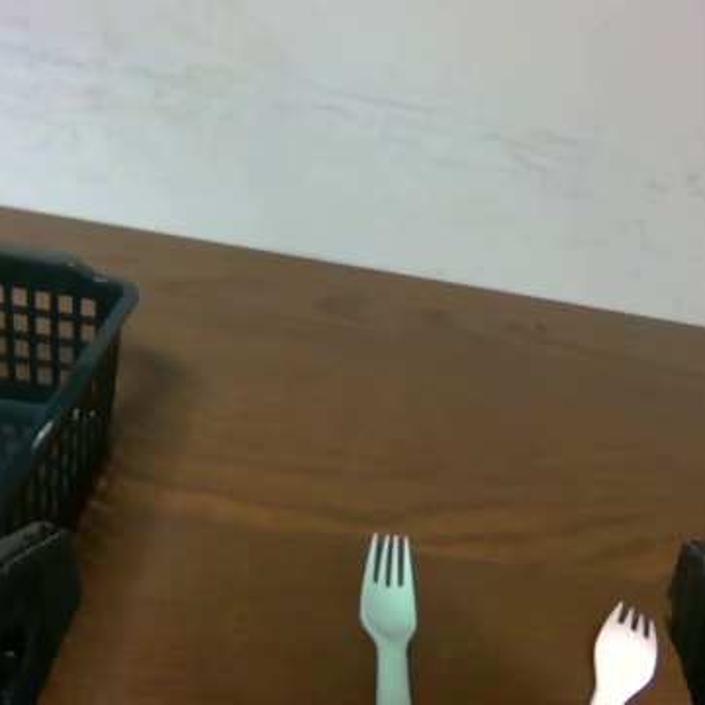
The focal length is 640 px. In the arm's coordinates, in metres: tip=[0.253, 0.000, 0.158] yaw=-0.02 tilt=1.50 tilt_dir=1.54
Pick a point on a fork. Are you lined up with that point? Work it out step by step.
Fork: pixel (388, 610)
Where the gripper would land if lowered vertically: below the image
Offset right in the image ~ 0.029 m
Offset up in the image ~ 0.129 m
Image right, in the arm's axes = (cos(yaw), sin(yaw)) = (cos(-0.02), sin(-0.02)) = (1.000, -0.020)
Image up, in the arm's axes = (-sin(yaw), cos(yaw)) = (0.020, 1.000)
Move = offset right * image right + offset up * image up = 0.029 * (1.000, -0.020) + 0.129 * (0.020, 1.000) = (0.032, 0.128) m
New position = tip + move = (0.253, 0.000) + (0.032, 0.128) = (0.285, 0.128) m
Distance to move = sqrt(0.032**2 + 0.128**2) = 0.132 m
Lined up (within 0.02 m)? 0.132 >= 0.02, so no
